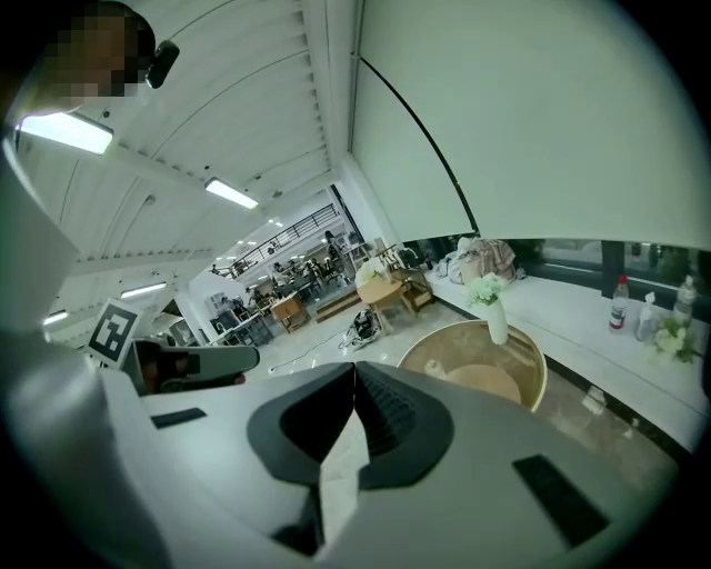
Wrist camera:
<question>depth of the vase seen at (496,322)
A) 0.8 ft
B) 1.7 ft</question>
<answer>B) 1.7 ft</answer>
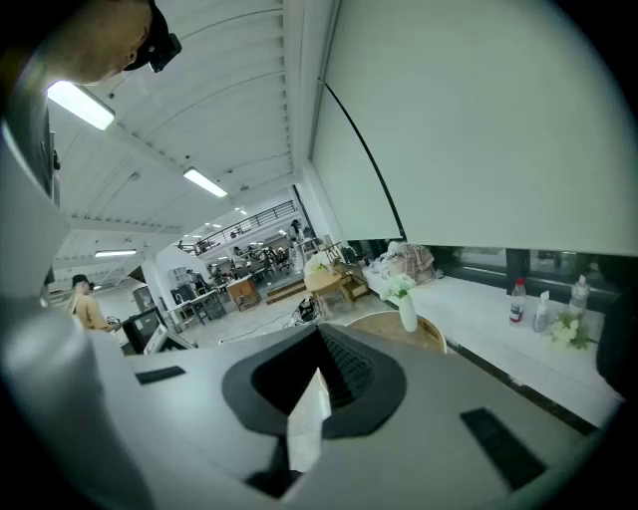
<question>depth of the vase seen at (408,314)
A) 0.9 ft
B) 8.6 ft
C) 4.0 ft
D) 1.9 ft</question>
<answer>D) 1.9 ft</answer>
